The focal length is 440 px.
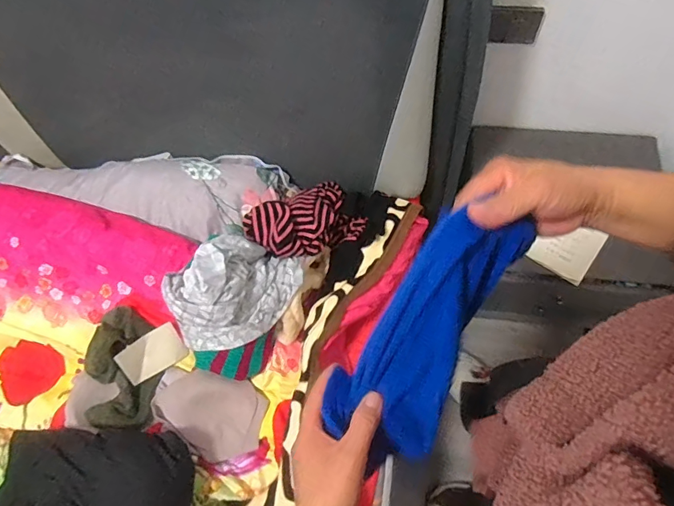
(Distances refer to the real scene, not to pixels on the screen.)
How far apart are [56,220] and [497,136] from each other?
1.045 m

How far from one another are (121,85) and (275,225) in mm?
401

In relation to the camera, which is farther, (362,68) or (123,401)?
(123,401)

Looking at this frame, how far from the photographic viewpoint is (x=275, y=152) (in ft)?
3.078

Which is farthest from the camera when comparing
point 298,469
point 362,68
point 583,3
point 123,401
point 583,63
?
point 583,63

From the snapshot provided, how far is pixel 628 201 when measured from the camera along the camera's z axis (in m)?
0.342

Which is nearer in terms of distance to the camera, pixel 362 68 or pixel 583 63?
pixel 362 68

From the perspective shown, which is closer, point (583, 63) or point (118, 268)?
point (118, 268)

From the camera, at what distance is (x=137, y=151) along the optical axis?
39.42 inches

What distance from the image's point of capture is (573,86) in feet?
3.530

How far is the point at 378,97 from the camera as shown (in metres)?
0.765

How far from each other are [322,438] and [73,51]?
822 millimetres

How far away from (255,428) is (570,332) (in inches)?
39.47

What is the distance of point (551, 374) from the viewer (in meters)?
0.292

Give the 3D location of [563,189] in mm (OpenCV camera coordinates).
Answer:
(175, -49, 331)

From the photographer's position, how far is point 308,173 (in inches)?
37.83

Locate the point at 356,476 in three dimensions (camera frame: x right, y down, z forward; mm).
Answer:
(17, 184, 361)

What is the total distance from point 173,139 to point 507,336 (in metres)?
1.110

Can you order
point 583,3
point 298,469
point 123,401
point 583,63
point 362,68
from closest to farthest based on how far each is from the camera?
point 298,469 < point 362,68 < point 123,401 < point 583,3 < point 583,63

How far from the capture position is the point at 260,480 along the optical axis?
0.814m

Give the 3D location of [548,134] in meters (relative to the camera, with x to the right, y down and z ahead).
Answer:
(0.567, -0.317, 1.150)

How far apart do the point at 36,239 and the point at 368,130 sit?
2.233 feet

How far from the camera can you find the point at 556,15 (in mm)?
964
